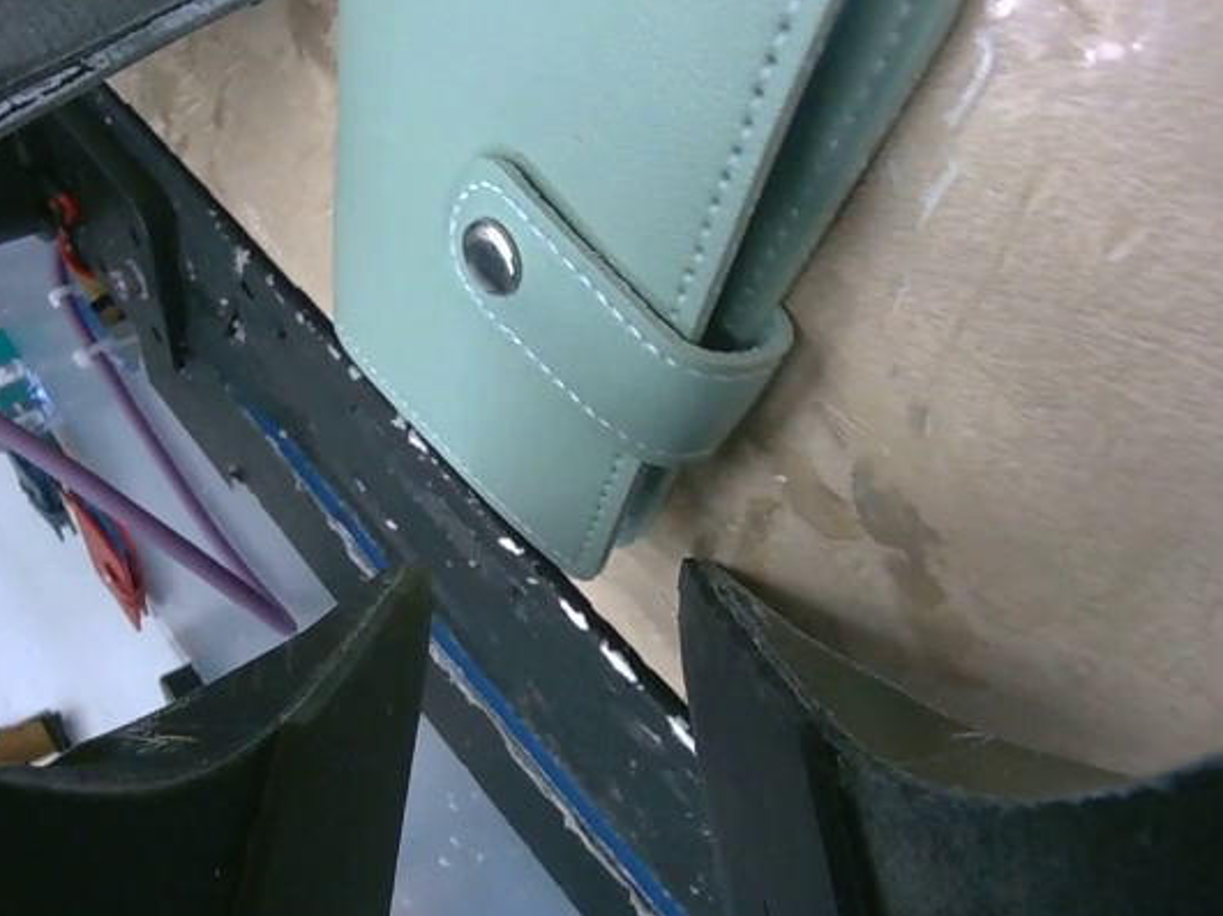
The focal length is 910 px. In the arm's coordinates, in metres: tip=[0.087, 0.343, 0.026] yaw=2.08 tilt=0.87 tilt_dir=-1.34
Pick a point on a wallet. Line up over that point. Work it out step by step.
Wallet: pixel (617, 111)
Going straight down, the gripper lands at: (633, 530)
Gap right in the image ≈ 0.012 m
Gap up in the image ≈ 0.078 m
Image right, in the arm's axes = (cos(yaw), sin(yaw)) = (cos(2.08), sin(2.08)) = (-0.487, 0.873)
Image up, in the arm's axes = (-sin(yaw), cos(yaw)) = (-0.873, -0.487)
Move = gap right * image right + gap up * image up = 0.012 * (-0.487, 0.873) + 0.078 * (-0.873, -0.487) = (-0.074, -0.028) m
Goal = tip + move = (0.087, 0.343) + (-0.074, -0.028) = (0.013, 0.315) m
Length of the move = sqrt((-0.074)^2 + (-0.028)^2) = 0.079 m
Lined up already (within 0.02 m)? 0.079 >= 0.02, so no
